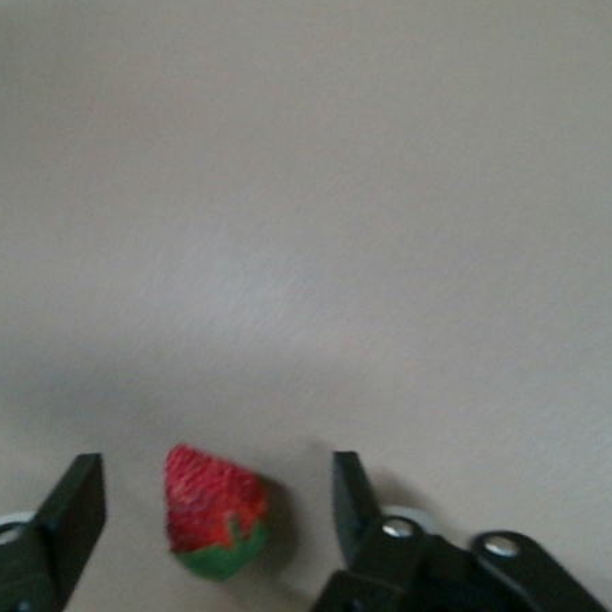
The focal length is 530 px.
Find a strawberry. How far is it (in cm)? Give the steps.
Pixel: (215, 498)
Edges: (167, 511), (266, 511)
Size in pixels = 266 − 167 = 99 px
True size ≈ 3.0 cm
Depth = focal length × true size / size in pixels = 530 × 3.0 / 99 = 16.1 cm
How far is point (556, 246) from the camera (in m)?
0.166
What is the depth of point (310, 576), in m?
0.163
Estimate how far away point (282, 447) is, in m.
0.176
